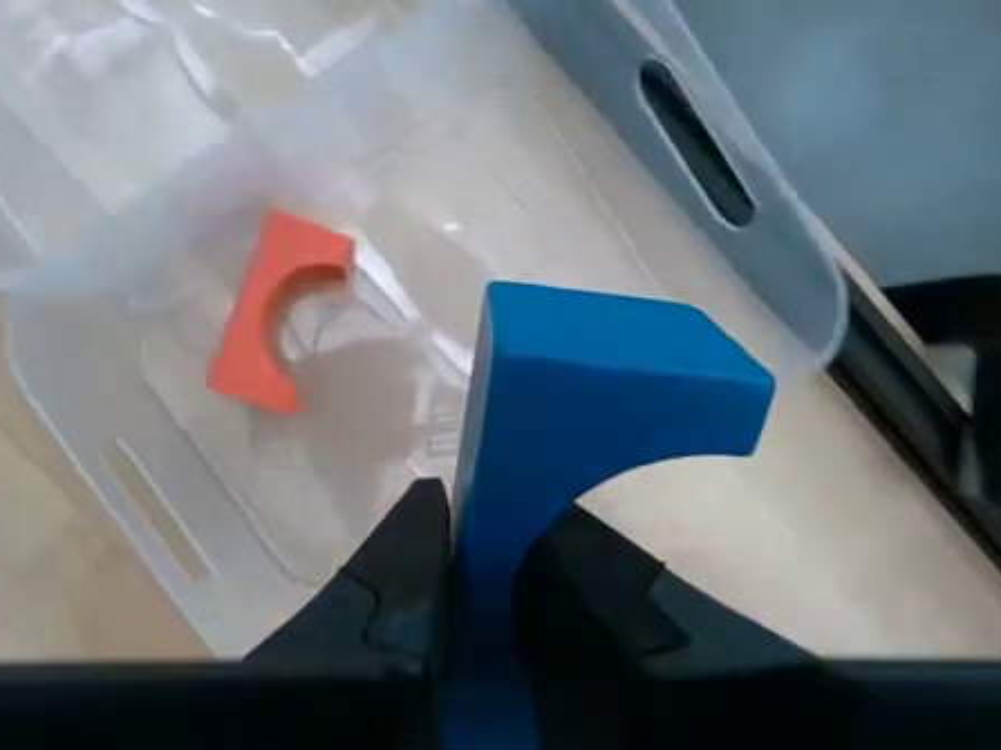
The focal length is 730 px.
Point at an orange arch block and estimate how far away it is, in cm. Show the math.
Location: (274, 303)
Endpoints: (249, 403), (315, 222)
Span in pixels = √((315 - 249)² + (403 - 222)²) = 193 px
Real span ≈ 6.1 cm
Distance from the camera = focal length · real span / span in pixels = 730 · 6.1 / 193 = 23.1 cm
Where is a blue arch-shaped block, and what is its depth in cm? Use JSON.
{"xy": [585, 426], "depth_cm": 7.8}
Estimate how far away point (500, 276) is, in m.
0.272
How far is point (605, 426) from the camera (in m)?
0.078
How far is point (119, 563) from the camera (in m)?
0.266
